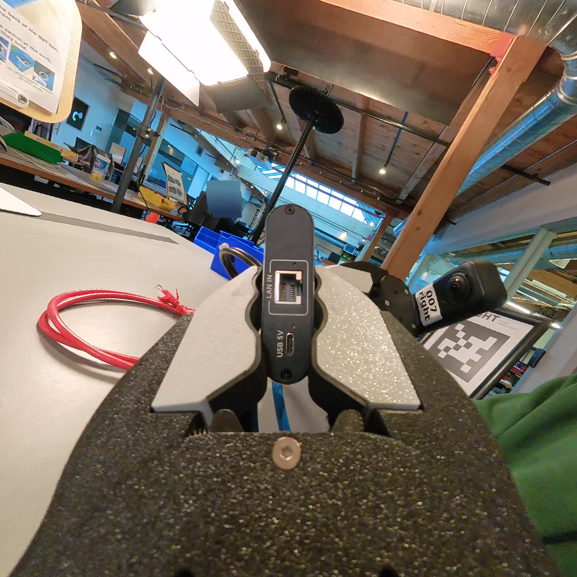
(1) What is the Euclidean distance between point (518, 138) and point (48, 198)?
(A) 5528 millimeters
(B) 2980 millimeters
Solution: (B)
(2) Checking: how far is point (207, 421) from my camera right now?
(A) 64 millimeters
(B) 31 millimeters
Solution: (A)
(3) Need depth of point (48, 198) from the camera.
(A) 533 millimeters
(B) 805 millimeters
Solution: (A)
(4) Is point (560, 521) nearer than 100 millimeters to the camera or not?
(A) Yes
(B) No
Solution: (B)
